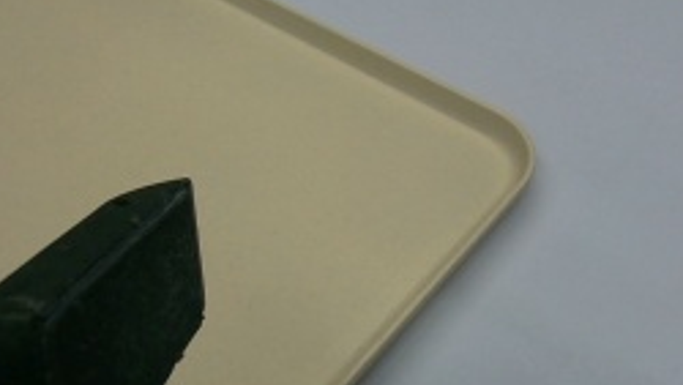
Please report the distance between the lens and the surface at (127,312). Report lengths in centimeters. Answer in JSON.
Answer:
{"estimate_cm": 7.6}
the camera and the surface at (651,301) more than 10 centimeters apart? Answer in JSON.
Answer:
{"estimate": true}
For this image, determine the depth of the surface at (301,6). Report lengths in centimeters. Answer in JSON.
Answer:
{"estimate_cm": 35.9}
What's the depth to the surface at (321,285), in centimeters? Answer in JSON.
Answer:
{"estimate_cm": 22.1}
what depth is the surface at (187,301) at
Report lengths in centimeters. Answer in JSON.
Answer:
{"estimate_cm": 9.0}
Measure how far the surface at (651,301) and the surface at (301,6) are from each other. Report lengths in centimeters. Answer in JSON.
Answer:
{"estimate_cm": 25.5}
